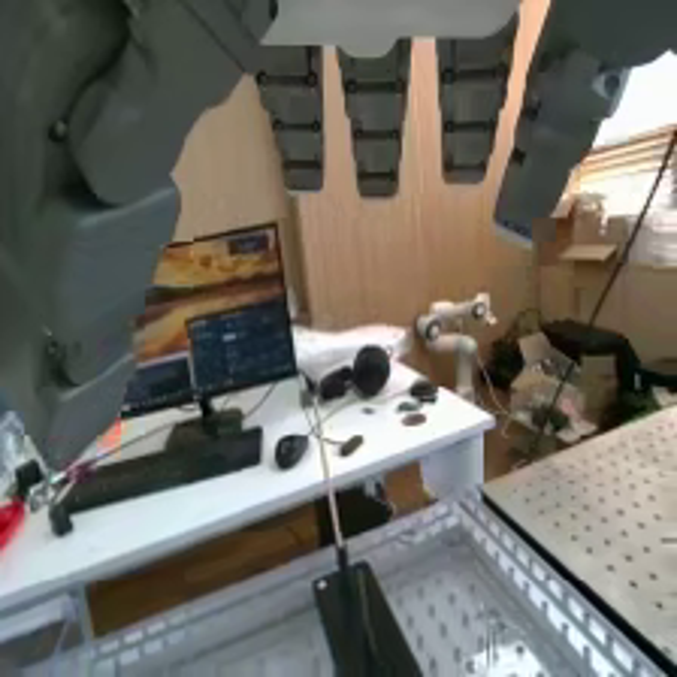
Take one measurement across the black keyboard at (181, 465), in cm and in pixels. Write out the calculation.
Physical span ~ 43.0 cm
Endpoints: (69, 494), (262, 445)
Span in the image = sqrt((262 - 69)**2 + (494 - 445)**2) = 199 px
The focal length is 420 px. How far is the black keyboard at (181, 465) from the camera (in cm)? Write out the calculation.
Distance = focal length * physical span / span in the image = 420 * 43.0 / 199 = 90.8 cm
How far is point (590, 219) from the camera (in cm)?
286.4
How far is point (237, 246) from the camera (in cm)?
110.3
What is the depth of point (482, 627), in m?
0.40
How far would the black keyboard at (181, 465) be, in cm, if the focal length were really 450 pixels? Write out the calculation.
Distance = focal length * physical span / span in the image = 450 * 43.0 / 199 = 97.2 cm
